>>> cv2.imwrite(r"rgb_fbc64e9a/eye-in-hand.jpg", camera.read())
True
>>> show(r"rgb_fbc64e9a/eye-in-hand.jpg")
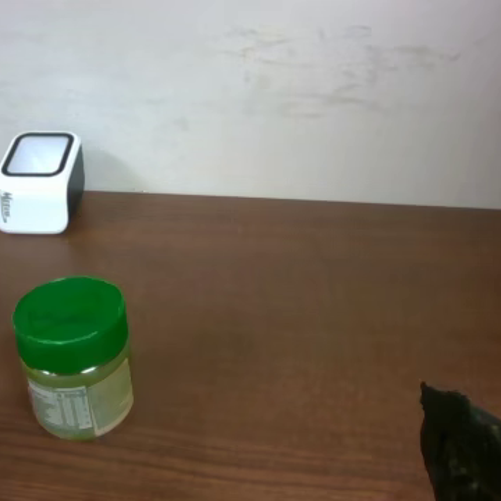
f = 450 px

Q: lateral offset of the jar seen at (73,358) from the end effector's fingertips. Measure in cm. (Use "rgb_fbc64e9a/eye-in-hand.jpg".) 6.5cm left
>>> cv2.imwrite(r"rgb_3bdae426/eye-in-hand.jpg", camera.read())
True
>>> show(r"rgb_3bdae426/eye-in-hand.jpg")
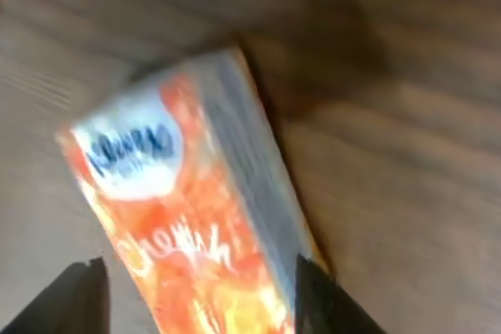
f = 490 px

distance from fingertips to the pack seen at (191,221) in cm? 3.1cm
